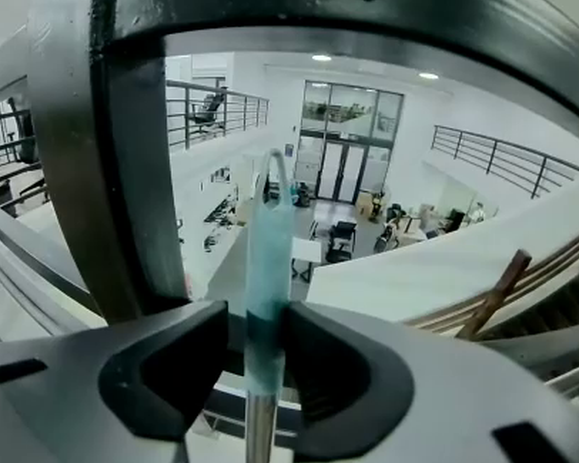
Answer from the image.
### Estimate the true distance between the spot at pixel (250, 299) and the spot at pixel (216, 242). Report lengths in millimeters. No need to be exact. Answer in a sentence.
From the spot at pixel (250, 299) to the spot at pixel (216, 242) it is 4359 millimetres.

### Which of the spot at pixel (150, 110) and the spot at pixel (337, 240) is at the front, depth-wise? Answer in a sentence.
Between the spot at pixel (337, 240) and the spot at pixel (150, 110), the nearer to the camera turns out to be the spot at pixel (150, 110).

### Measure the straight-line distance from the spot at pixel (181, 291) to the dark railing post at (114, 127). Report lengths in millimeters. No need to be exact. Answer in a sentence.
The 3D distance between the spot at pixel (181, 291) and the dark railing post at (114, 127) comes to 106 millimetres.

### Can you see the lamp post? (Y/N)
N

